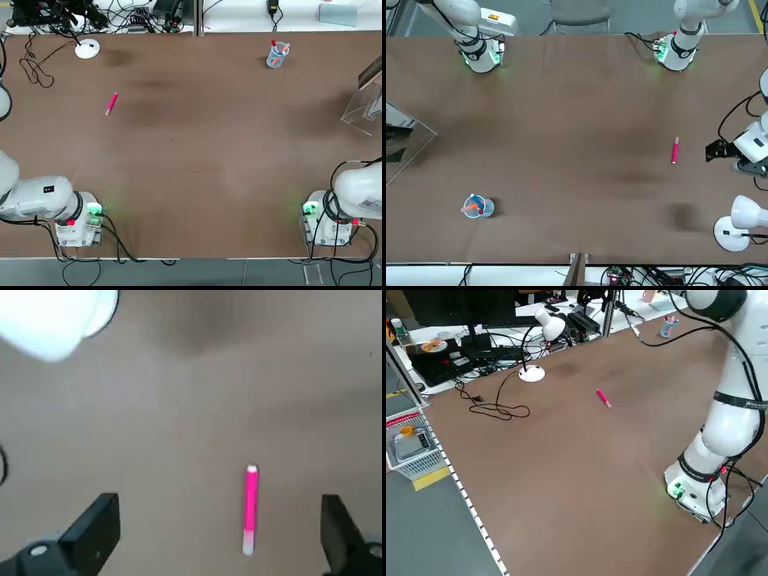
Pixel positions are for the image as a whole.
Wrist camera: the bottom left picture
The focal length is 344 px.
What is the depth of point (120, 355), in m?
0.497
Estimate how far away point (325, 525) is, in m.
0.131
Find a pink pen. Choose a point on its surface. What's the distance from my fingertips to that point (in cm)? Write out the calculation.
Where the fingertips would meet: at (222, 499), depth ≈ 15.6 cm
Pink pen: at (251, 511), depth ≈ 50.0 cm
Ahead = object depth − fingertip depth = 50.0 − 15.6 = 34.4 cm
Right of the fingertips ≈ 2.3 cm
Down from the fingertips ≈ 12.9 cm
Distance = √(ahead² + right² + down²) = √(34.4² + 2.3² + 12.9²) = 36.8 cm
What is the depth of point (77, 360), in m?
0.497
